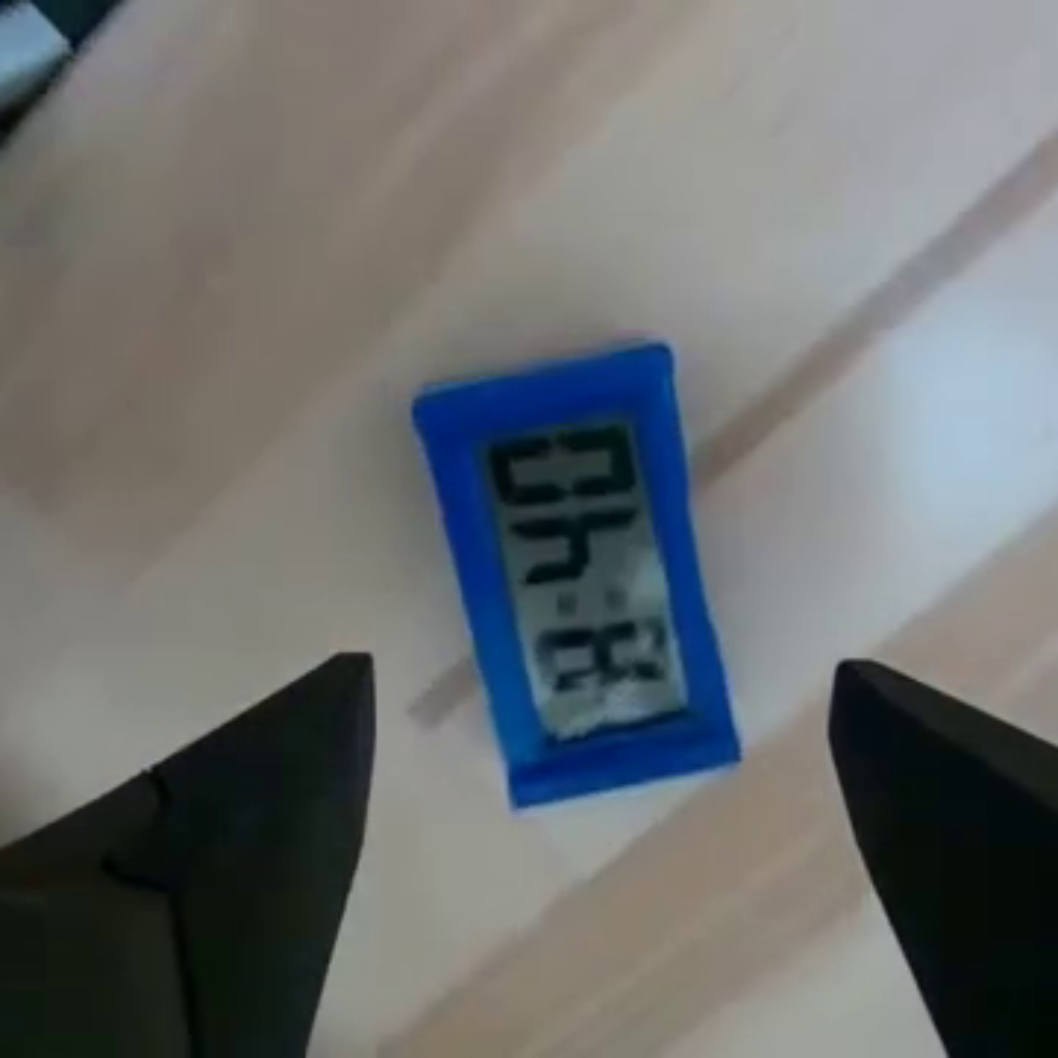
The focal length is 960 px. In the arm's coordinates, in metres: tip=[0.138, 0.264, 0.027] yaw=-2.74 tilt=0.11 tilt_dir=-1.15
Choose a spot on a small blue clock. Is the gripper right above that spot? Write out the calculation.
Small blue clock: at (553, 439)
Going straight down, the gripper lands at: (589, 611)
Offset right in the picture ≈ -0.006 m
Offset up in the picture ≈ 0.025 m
Picture right, in the arm's axes = (cos(yaw), sin(yaw)) = (cos(-2.74), sin(-2.74)) = (-0.920, -0.391)
Picture up, in the arm's axes = (-sin(yaw), cos(yaw)) = (0.391, -0.920)
Move = offset right × picture right + offset up × picture up = -0.006 × (-0.920, -0.391) + 0.025 × (0.391, -0.920) = (0.015, -0.021) m
Target = tip + move = (0.138, 0.264) + (0.015, -0.021) = (0.153, 0.243) m
Distance to move = √(0.015² + (-0.021)²) = 0.026 m
Lined up (within 0.02 m)? 0.026 ≥ 0.02, so no
